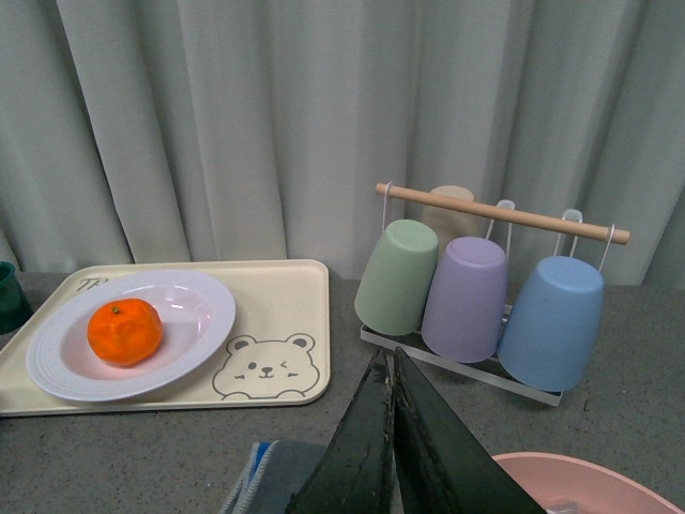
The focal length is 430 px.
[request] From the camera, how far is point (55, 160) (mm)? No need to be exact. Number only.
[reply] 544
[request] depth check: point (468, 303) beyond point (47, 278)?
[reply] nope
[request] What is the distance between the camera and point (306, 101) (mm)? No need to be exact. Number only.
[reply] 518
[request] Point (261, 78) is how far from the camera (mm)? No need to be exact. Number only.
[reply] 500
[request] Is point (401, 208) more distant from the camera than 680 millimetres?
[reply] nope
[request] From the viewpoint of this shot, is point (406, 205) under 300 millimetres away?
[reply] nope
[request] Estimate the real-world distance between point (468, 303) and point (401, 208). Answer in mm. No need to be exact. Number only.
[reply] 183
